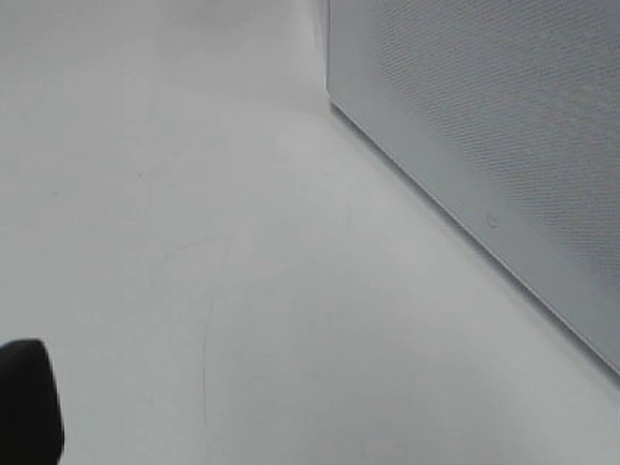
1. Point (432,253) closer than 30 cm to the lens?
no
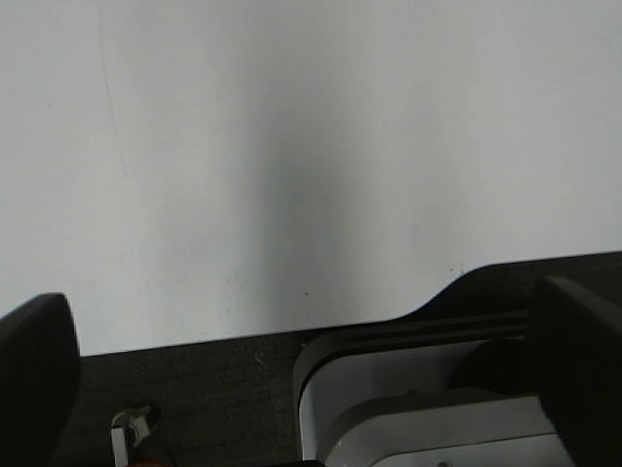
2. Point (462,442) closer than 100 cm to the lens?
yes
